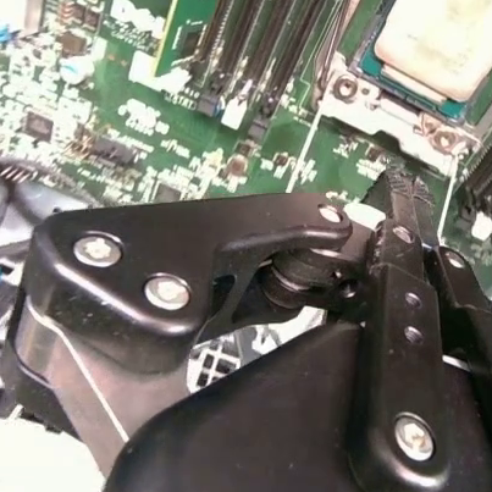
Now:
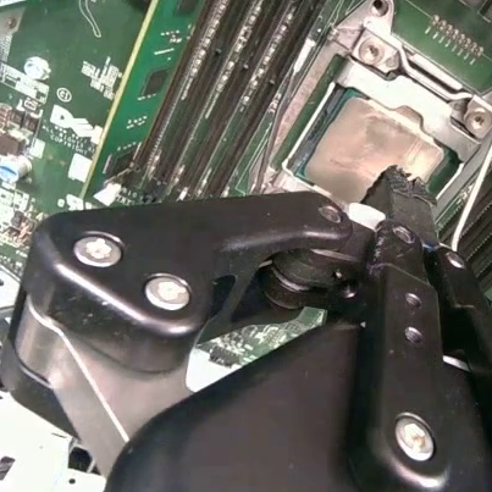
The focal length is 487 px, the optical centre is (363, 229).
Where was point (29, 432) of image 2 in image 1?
hidden
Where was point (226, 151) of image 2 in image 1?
[291, 36]
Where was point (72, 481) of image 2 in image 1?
hidden
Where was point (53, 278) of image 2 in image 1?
on the gripper
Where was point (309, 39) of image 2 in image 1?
out of view
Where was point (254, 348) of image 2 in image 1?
hidden
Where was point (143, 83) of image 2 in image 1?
out of view
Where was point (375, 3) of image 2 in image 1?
out of view
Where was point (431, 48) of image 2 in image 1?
out of view
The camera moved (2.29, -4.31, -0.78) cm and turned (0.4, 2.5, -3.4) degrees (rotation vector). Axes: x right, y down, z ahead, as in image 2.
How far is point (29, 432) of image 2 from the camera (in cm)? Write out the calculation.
Same point in image 1: hidden, so can't triangulate
Depth by eye: about 23.9 cm
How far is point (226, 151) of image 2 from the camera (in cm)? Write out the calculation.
Same point in image 1: (291, 36)
Lens distortion: small
Without the rotation = (291, 36) rotated by (-0.4, -2.5, 3.4) degrees = (281, 34)
Shift in y = 34 - 151 = -117 px
Pixels from centre = 34 - 229 = -195 px
Depth = (focal length * move down - pixels from centre * move ahead) / shift = (487 * (-4.31) - (-195) * (-0.78)) / (-117) = (-2098.97 - 152.1) / (-117) = -2251.07 / (-117) = 19.2 cm
